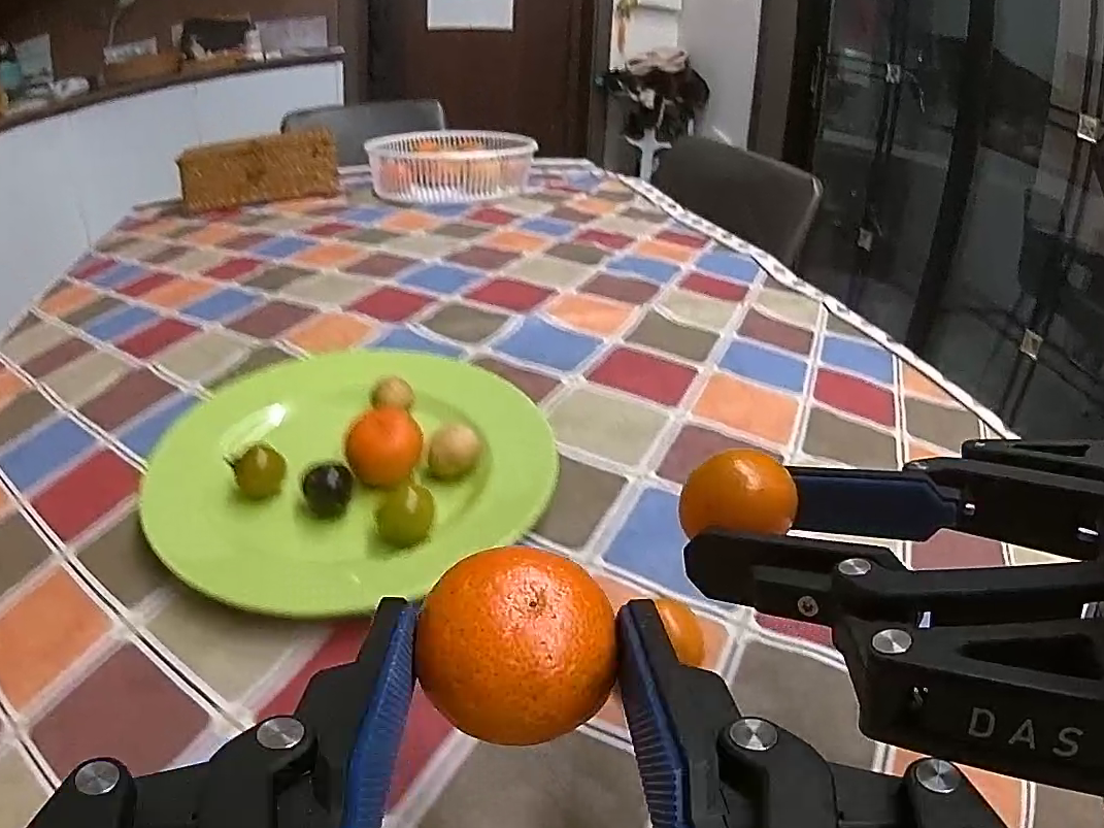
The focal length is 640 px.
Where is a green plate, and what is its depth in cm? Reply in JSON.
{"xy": [267, 556], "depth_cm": 27.1}
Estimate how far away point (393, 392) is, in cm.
35.9
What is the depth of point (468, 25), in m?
2.00
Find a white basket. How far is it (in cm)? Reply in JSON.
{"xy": [473, 165], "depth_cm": 82.3}
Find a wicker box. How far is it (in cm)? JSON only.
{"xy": [291, 165], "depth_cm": 85.5}
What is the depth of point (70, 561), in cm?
26.8
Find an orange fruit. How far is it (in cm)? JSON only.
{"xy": [513, 644], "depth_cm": 10.1}
